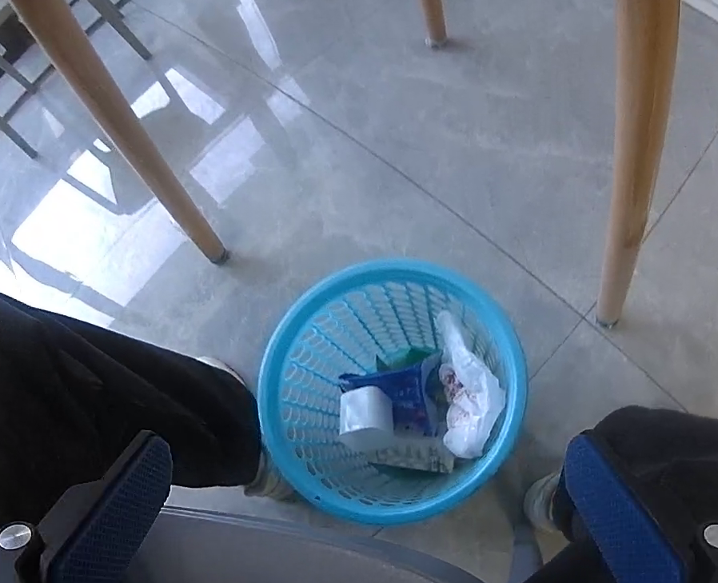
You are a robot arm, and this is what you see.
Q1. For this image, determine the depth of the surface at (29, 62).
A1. 1505 millimetres

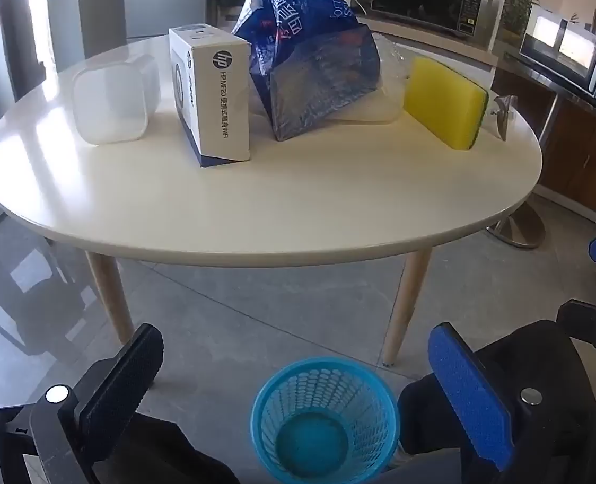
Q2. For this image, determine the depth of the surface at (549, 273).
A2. 1150 millimetres

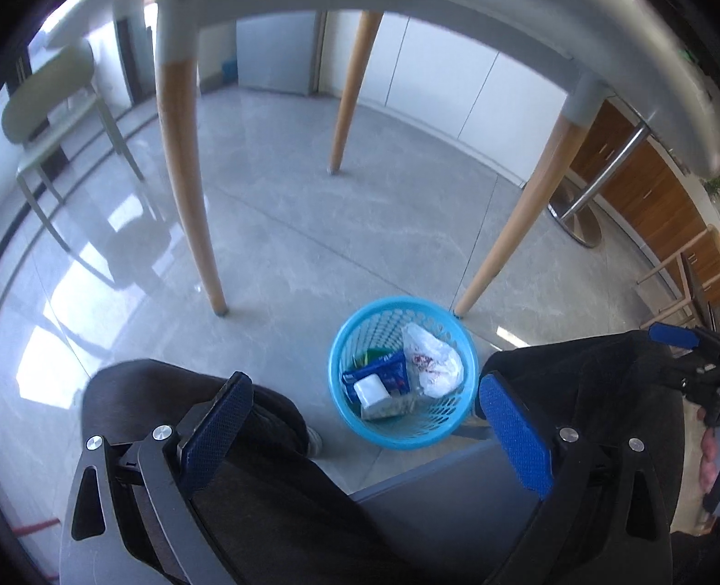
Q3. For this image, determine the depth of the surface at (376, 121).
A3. 1191 millimetres

